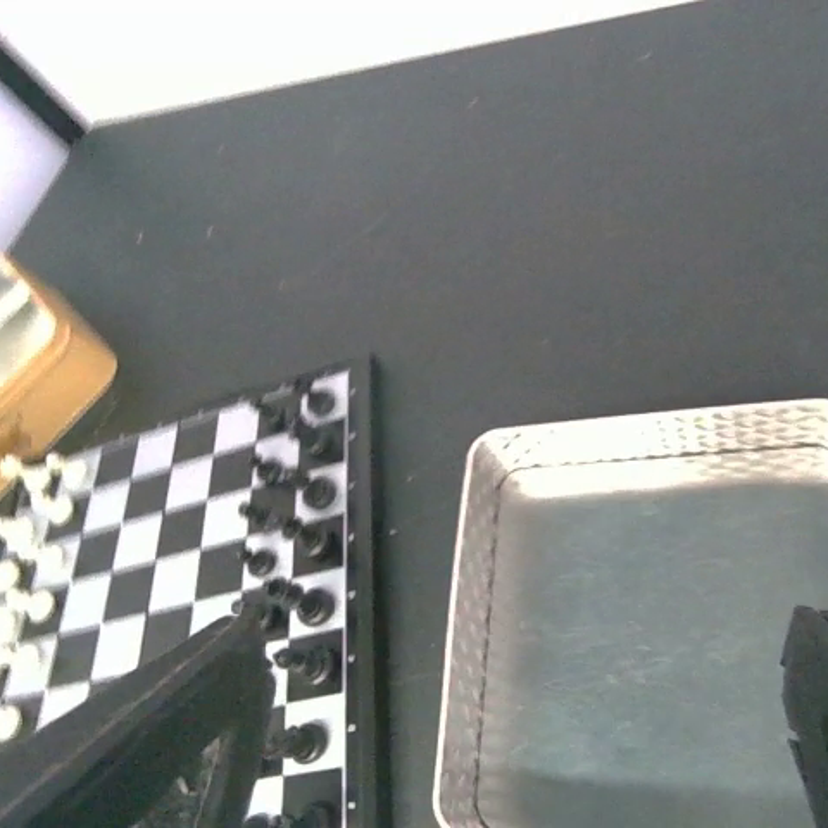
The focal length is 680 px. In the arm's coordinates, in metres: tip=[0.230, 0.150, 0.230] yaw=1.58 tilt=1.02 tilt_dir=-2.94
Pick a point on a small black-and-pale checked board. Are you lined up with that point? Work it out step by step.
Small black-and-pale checked board: at (156, 535)
Spot straight below the gripper: (683, 761)
Offset right in the picture ≈ -0.297 m
Offset up in the picture ≈ 0.125 m
Picture right, in the arm's axes = (cos(yaw), sin(yaw)) = (cos(1.58), sin(1.58)) = (-0.009, 1.000)
Picture up, in the arm's axes = (-sin(yaw), cos(yaw)) = (-1.000, -0.009)
Move = offset right × picture right + offset up × picture up = -0.297 × (-0.009, 1.000) + 0.125 × (-1.000, -0.009) = (-0.122, -0.298) m
Target = tip + move = (0.230, 0.150) + (-0.122, -0.298) = (0.108, -0.148) m
Distance to move = √((-0.122)² + (-0.298)²) = 0.322 m
Lined up (within 0.02 m)? 0.322 ≥ 0.02, so no
